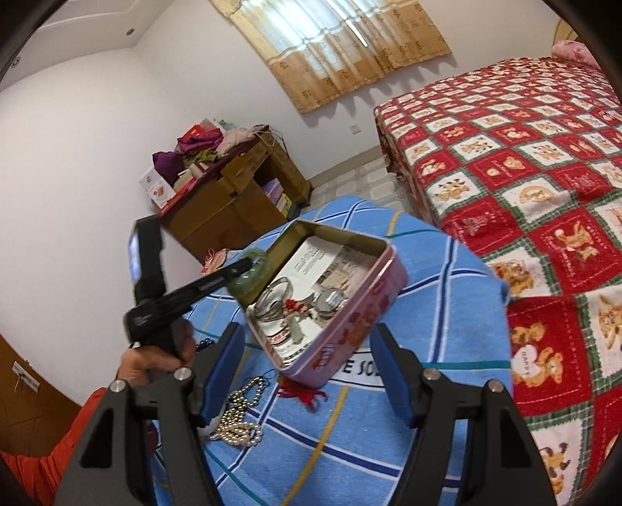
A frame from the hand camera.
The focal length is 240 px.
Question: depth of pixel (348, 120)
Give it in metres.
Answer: 1.805

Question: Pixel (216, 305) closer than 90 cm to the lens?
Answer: yep

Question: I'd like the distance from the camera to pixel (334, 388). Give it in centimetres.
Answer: 19.1

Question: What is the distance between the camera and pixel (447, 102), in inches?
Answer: 20.6

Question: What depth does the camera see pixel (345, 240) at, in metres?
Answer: 0.290

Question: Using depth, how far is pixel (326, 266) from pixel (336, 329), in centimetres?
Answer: 13.5

